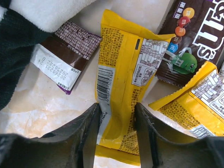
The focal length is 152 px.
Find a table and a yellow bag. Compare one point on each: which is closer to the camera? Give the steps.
Table: at (43, 101), depth ≈ 16.4 cm
Yellow bag: at (120, 70), depth ≈ 12.6 cm
Comparison: 12.6 < 16.4
Closer: yellow bag
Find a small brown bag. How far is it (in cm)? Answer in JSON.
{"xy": [67, 55], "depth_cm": 13.6}
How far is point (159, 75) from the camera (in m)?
0.14
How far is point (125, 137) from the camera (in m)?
0.13
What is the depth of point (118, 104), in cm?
12.8
